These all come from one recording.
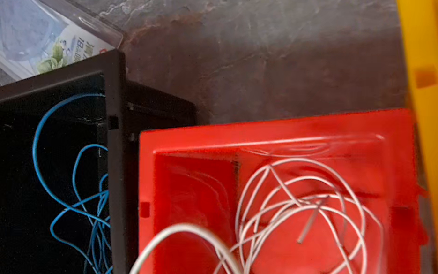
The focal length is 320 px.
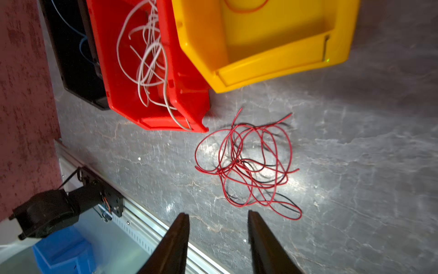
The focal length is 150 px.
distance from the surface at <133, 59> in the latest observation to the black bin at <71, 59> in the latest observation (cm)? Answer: 13.3 cm
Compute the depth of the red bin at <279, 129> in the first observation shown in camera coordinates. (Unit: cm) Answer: About 12.3 cm from the camera.
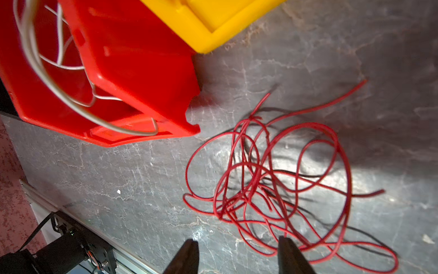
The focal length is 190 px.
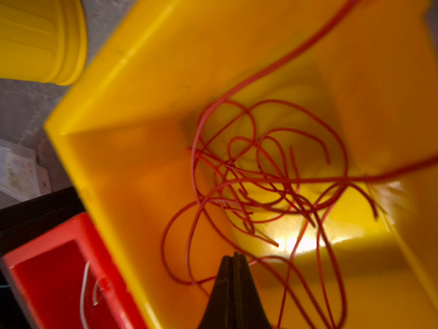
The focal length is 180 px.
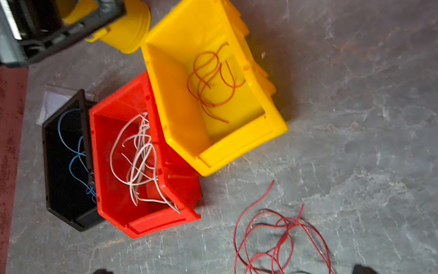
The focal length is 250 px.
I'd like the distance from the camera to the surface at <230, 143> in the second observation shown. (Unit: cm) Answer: Maybe 22.0 cm.
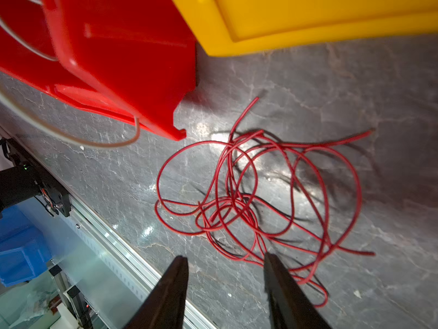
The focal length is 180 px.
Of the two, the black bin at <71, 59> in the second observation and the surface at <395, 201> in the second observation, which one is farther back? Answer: The black bin at <71, 59> in the second observation is further.
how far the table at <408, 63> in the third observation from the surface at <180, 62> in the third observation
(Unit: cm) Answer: I get 13.0 cm.
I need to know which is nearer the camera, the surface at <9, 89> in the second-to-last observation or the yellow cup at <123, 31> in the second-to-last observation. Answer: The yellow cup at <123, 31> in the second-to-last observation is the nearer one.
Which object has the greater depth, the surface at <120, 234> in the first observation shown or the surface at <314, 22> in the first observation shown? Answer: The surface at <314, 22> in the first observation shown is more distant.
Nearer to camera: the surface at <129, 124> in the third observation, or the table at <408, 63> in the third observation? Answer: That would be the table at <408, 63> in the third observation.
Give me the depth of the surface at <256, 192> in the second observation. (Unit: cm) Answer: About 21.8 cm from the camera.
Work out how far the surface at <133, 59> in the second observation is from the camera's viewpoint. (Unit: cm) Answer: Roughly 22.5 cm from the viewpoint.
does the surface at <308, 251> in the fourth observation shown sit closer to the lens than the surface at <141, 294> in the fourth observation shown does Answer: No.
